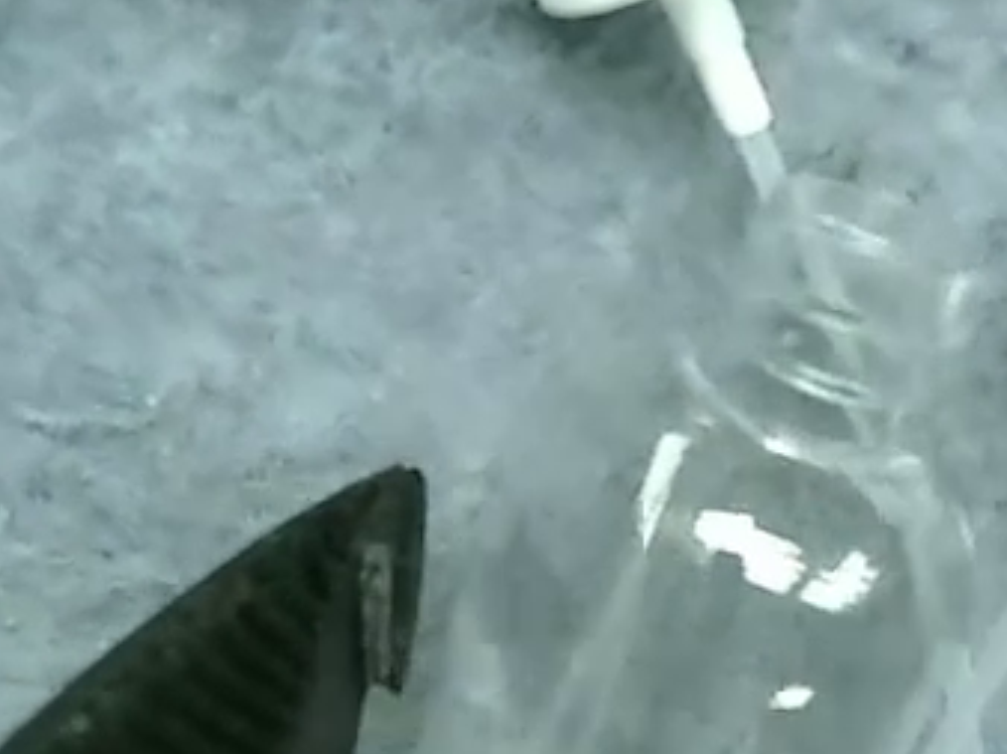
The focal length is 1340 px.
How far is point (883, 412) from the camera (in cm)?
13.3
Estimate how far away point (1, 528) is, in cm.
14.2
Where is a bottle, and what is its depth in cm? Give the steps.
Location: (695, 686)
Opposite edges: (495, 533), (929, 730)
Span in pixels = sqrt((929 - 495)^2 + (730 - 533)^2) = 477 px
Physical span: about 5.3 cm
Depth = focal length * physical span / span in pixels = 1340 * 5.3 / 477 = 14.9 cm
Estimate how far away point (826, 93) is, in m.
0.12
